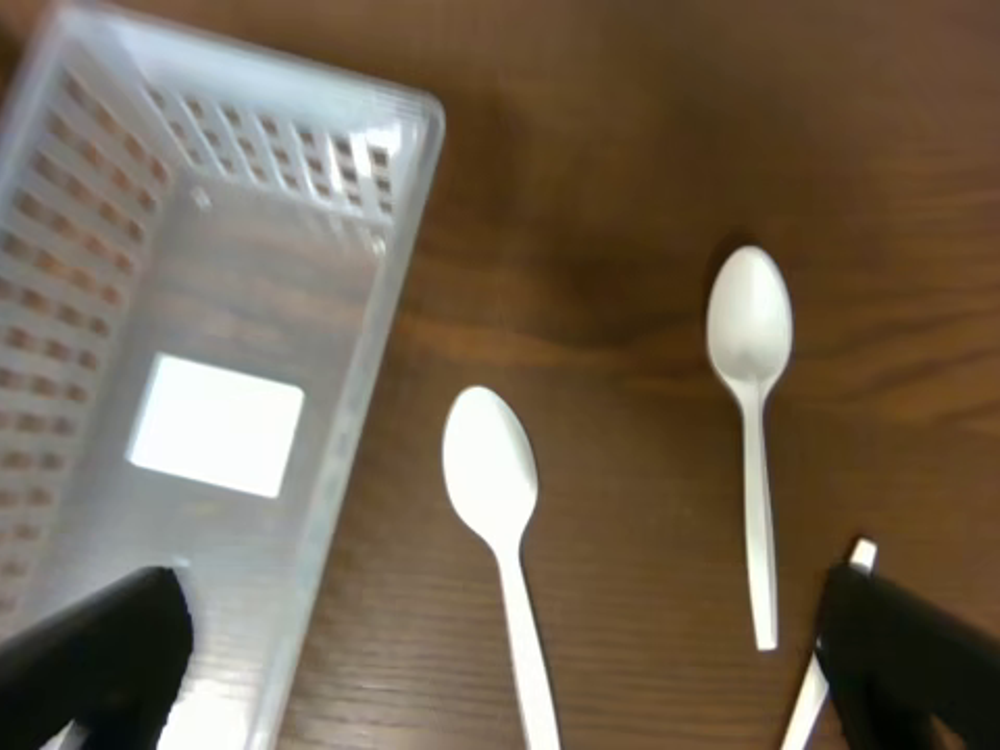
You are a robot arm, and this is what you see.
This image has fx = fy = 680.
1. To back off from the pale handle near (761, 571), should the gripper head right or left in the camera's view?
Left
2. To spot the pale handle near the beginning of an edge-to-edge sweep of the photo, should the sweep begin at the right or left edge?
Right
